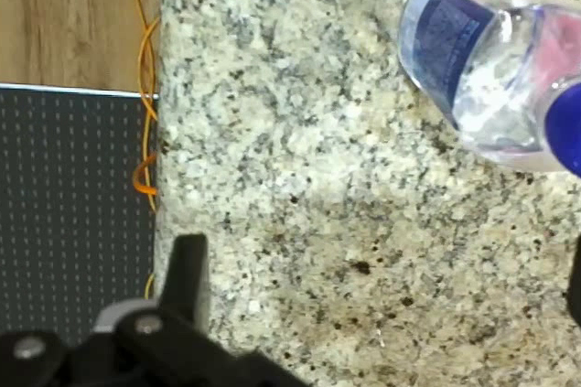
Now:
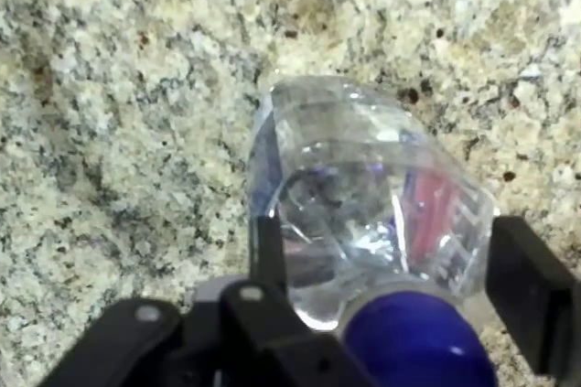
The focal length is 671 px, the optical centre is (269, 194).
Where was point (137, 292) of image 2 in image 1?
[285, 137]
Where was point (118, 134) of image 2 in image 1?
[292, 2]
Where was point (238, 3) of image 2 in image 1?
out of view
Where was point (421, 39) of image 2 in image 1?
out of view
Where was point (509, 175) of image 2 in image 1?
out of view
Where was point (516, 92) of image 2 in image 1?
out of view
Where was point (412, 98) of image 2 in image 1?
out of view
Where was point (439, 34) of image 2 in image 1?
out of view
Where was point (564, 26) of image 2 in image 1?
out of view
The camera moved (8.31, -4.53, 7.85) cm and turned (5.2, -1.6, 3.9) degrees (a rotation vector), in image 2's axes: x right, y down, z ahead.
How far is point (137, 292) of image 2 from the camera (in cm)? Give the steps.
In image 1: (285, 137)
Lens distortion: small
Corrected for the turn = (285, 137) rotated by (-5.2, 1.6, -3.9) degrees = (302, 196)
Disparity in x = 302 - 137 = 165 px
Pixels from centre = 302 - 269 = 33 px
Depth = (focal length · move right - pixels from centre · move ahead) / disparity = (671 · 8.31 - 33 · 7.85) / 165 = (5576.01 - 259.05) / 165 = 5316.96 / 165 = 32.2 cm
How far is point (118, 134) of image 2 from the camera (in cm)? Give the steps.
In image 1: (292, 2)
Lens distortion: small
Corrected for the turn = (292, 2) rotated by (-5.2, 1.6, -3.9) degrees = (299, 64)
Disparity in x = 299 - 118 = 181 px
Pixels from centre = 299 - 269 = 30 px
Depth = (focal length · move right - pixels from centre · move ahead) / disparity = (671 · 8.31 - 30 · 7.85) / 181 = (5576.01 - 235.5) / 181 = 5340.51 / 181 = 29.5 cm
